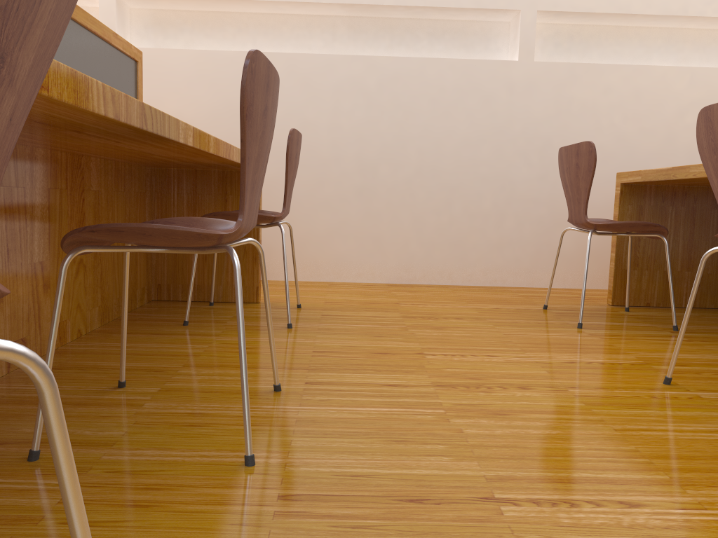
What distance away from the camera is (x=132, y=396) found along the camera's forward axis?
1375 millimetres

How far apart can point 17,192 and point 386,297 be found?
171 cm

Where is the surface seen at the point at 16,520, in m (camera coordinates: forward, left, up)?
(0.84, 0.46, -0.34)

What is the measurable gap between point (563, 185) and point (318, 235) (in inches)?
52.8

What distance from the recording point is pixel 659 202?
280 cm

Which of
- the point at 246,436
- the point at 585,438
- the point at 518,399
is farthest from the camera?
the point at 518,399

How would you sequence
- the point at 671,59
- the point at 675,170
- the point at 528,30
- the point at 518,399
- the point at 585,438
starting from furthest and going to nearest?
the point at 671,59, the point at 528,30, the point at 675,170, the point at 518,399, the point at 585,438

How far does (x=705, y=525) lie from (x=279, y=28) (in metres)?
3.23

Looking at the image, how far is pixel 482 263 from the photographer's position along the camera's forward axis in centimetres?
340

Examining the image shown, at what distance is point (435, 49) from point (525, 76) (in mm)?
534

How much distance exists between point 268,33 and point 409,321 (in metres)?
2.01

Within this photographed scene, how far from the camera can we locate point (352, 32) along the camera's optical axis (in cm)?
347

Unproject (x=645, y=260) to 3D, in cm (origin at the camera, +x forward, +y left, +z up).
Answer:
(283, -130, 4)

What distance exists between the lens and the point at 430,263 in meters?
3.40

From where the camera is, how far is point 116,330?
203 centimetres

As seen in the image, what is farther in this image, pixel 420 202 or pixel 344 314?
pixel 420 202

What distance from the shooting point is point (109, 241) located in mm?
1077

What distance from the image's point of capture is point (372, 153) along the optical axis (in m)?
3.33

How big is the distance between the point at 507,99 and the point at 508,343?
1.76 meters

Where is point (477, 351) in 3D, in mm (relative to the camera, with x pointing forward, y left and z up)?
(1892, -359, -251)

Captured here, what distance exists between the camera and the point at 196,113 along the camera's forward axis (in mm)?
3292

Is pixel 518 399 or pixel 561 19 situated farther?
pixel 561 19
